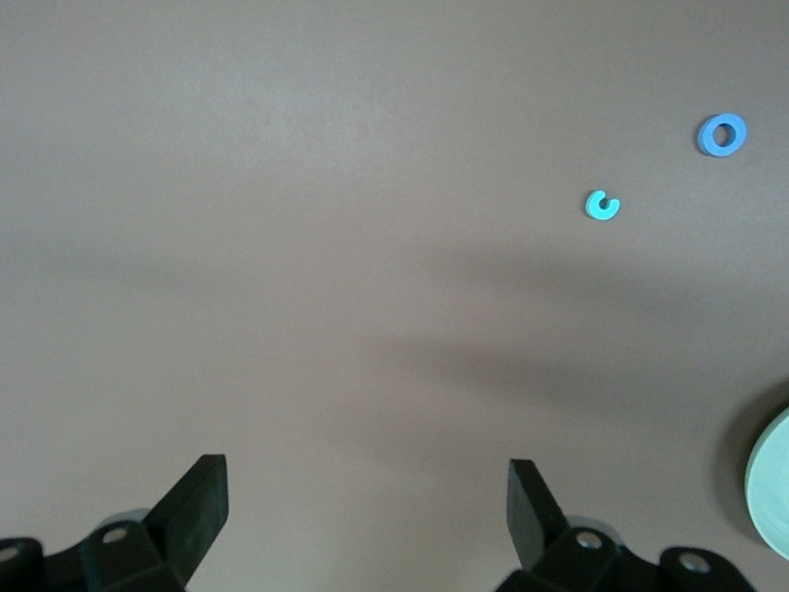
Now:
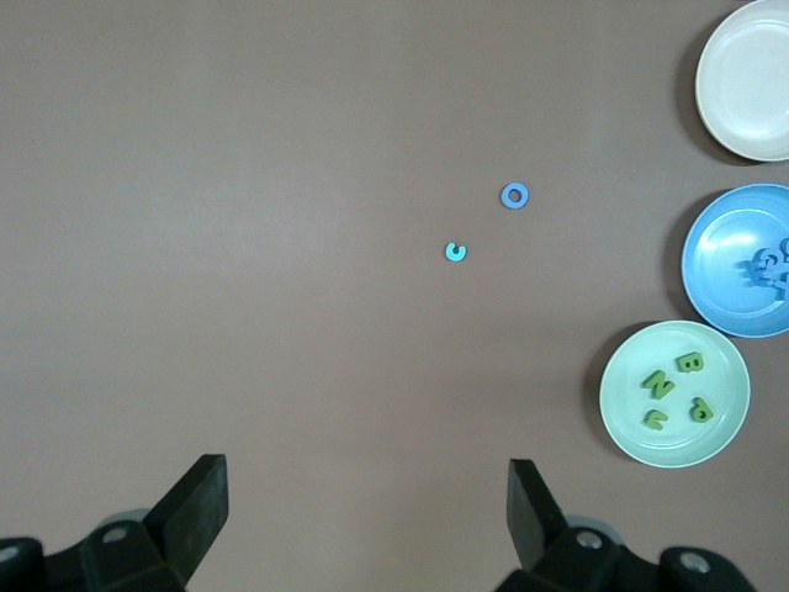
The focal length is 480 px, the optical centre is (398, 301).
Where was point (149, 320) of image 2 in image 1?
[134, 213]
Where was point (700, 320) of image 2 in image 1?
out of view
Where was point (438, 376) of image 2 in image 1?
[526, 377]
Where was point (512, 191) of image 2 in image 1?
[720, 127]
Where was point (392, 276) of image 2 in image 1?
[497, 223]
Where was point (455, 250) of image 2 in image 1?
[603, 204]
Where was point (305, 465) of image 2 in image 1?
[317, 451]
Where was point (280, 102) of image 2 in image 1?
out of view
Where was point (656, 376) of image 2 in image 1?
out of view
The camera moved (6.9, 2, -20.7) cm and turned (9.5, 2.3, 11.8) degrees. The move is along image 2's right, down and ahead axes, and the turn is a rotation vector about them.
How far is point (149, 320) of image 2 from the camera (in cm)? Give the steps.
Match in image 1: (134, 213)
Lens distortion: small
With the camera's turn undone = (134, 213) rotated by (-9.5, -2.3, -11.8) degrees = (106, 350)
Shift in x = 106 - 149 = -43 px
Pixels from centre = 106 - 398 = -292 px
Depth = (focal length · move right - pixels from centre · move ahead) / shift = (480 · 6.9 - (-292) · (-20.7)) / (-43) = (3312 - 6044.4) / (-43) = -2732.4 / (-43) = 63.5 cm
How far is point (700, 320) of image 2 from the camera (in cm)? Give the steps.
Match in image 1: out of view, so can't triangulate
Depth ≈ 64.0 cm
